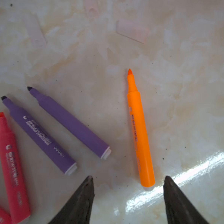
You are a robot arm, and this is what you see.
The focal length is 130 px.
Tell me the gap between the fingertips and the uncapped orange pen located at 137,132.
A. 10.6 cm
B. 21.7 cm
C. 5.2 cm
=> C
